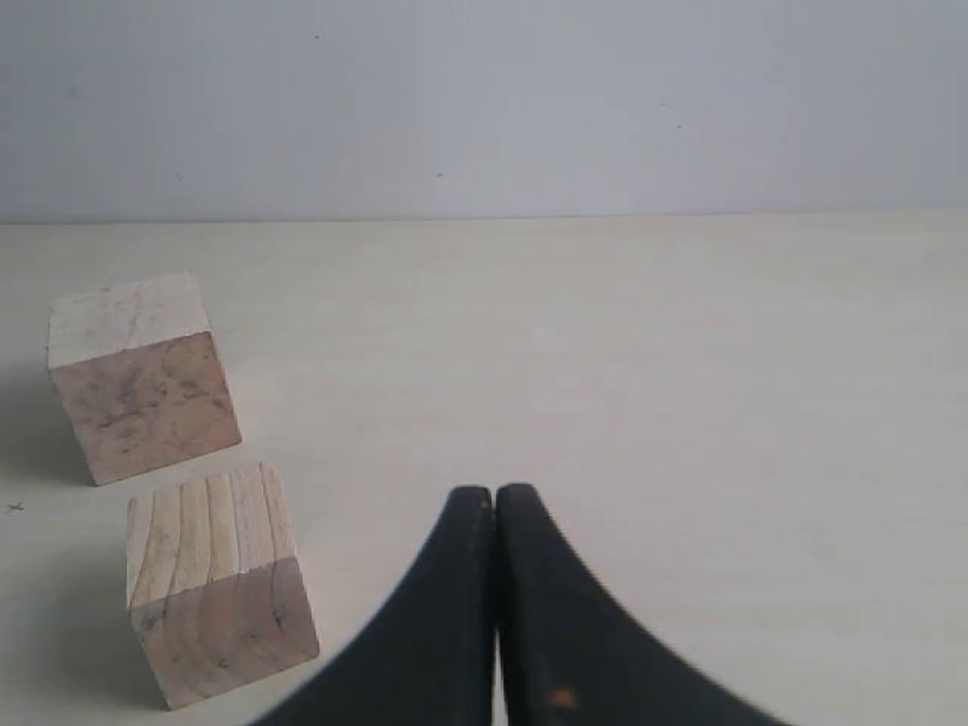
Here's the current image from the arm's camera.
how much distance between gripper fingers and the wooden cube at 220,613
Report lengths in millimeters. Around 200 mm, I'd say.
